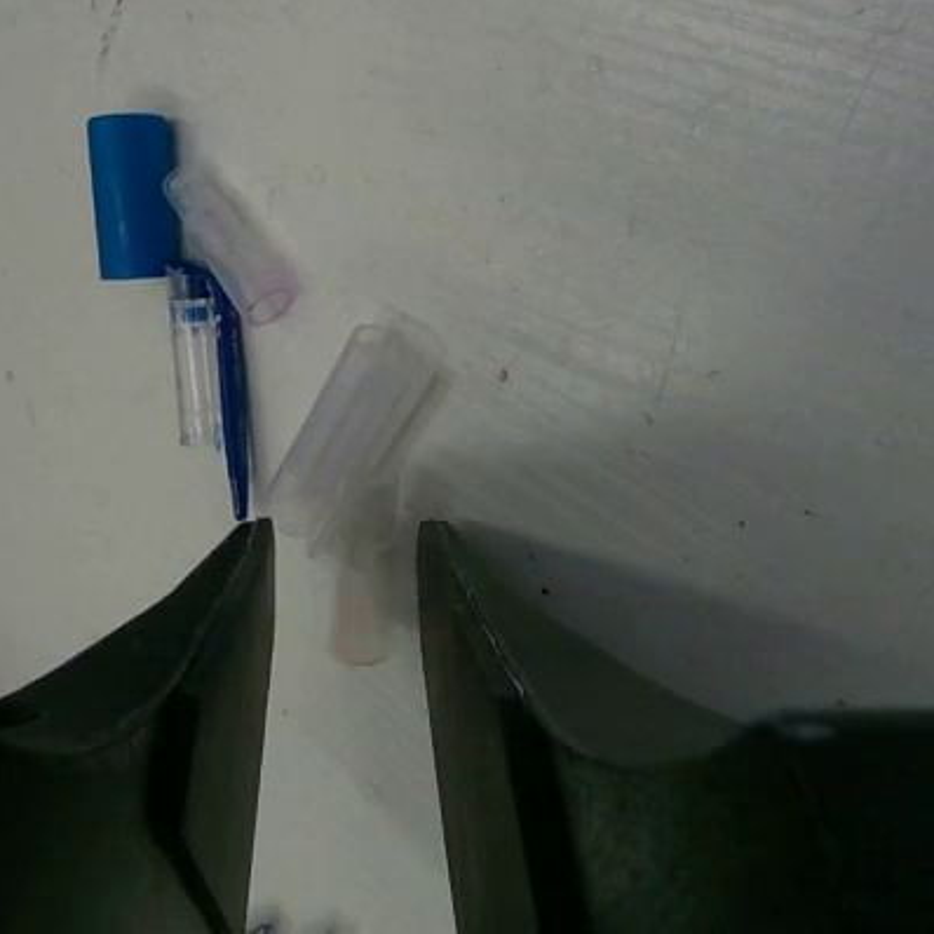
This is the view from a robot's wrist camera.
[request] how wide would u say the blue pen cap is
Measure in mm. Roughly is fine.
[reply] 13 mm
[request] how long is the blue pen cap
Measure in mm. Roughly is fine.
[reply] 30 mm
[request] how far away is the blue pen cap from the camera in this shot
Measure in mm. Roughly is fine.
[reply] 170 mm
